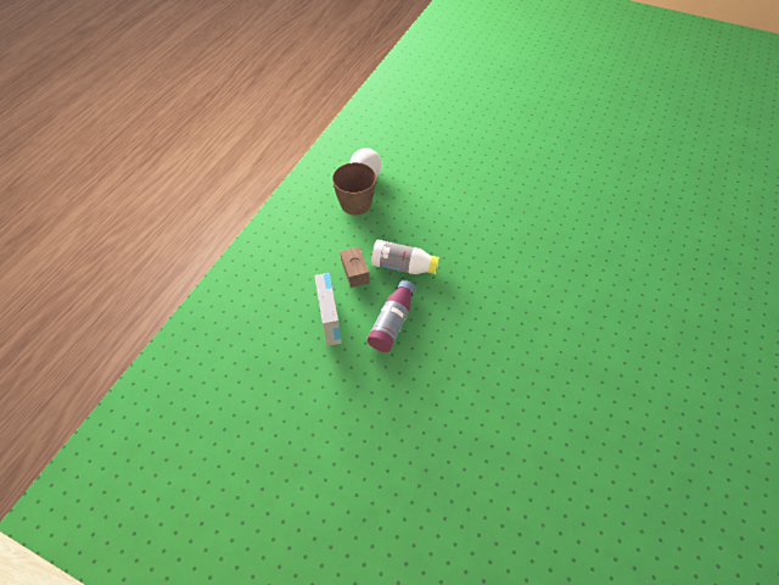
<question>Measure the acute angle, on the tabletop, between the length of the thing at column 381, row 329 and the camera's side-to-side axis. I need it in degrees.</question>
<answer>67 degrees</answer>
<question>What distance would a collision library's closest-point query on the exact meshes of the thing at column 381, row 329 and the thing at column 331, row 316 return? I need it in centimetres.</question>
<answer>4.3 cm</answer>
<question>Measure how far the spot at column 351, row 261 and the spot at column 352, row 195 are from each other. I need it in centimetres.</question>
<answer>13.1 cm</answer>
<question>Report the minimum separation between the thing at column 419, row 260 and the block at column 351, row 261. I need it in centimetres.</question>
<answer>1.2 cm</answer>
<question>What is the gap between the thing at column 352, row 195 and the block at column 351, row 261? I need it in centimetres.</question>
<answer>9.8 cm</answer>
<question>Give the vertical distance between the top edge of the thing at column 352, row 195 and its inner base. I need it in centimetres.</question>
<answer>6.9 cm</answer>
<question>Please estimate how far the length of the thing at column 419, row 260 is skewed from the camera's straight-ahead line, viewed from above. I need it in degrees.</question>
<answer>75 degrees</answer>
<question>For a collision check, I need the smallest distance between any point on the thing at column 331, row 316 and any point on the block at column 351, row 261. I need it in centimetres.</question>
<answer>3.6 cm</answer>
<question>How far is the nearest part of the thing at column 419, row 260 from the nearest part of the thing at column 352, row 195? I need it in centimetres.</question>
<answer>9.2 cm</answer>
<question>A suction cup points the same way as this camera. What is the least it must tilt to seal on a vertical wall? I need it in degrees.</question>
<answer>55 degrees</answer>
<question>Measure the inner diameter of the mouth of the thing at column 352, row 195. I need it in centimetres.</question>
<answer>8.0 cm</answer>
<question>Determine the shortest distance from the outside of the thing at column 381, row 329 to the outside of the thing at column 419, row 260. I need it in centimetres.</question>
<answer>3.0 cm</answer>
